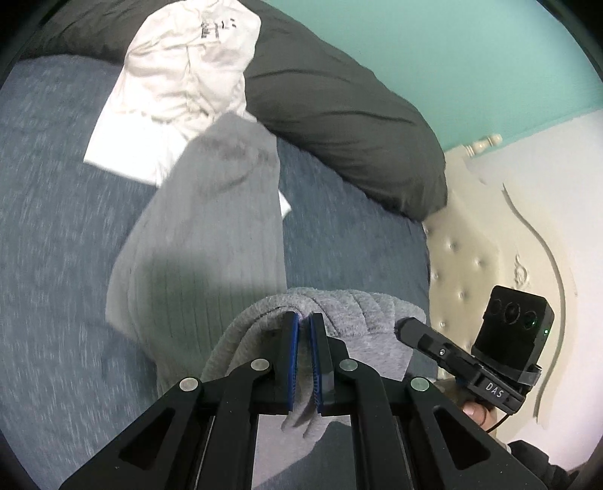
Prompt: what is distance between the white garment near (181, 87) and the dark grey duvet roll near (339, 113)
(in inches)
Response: 11.8 inches

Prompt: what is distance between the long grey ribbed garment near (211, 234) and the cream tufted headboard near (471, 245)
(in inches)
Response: 30.6 inches

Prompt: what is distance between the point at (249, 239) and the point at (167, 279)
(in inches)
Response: 4.6 inches

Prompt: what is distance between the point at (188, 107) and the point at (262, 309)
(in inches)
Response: 13.2 inches

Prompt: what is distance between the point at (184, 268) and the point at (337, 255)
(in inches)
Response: 11.7 inches

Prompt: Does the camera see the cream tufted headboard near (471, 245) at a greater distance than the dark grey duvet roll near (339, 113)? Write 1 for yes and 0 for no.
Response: 1

